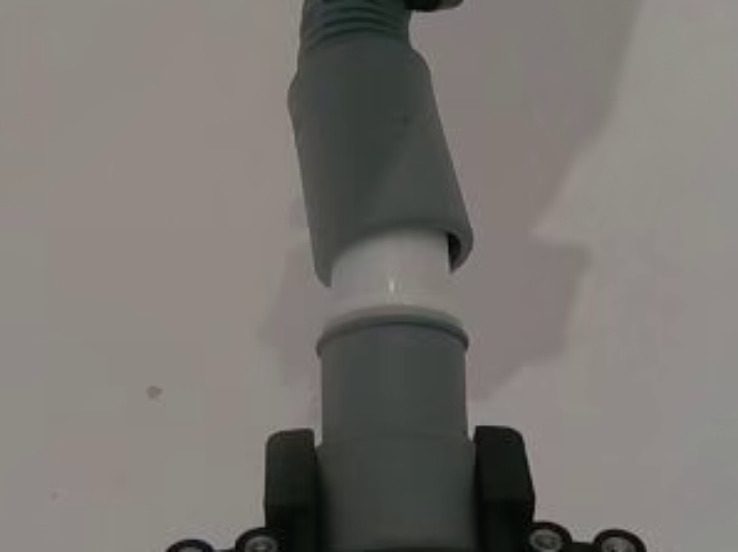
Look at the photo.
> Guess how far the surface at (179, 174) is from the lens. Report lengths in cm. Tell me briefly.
33.9cm, roughly.
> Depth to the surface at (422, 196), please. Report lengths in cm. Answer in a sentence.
I'd estimate 17.0cm.
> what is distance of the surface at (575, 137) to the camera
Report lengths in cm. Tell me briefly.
27.0cm from the camera.
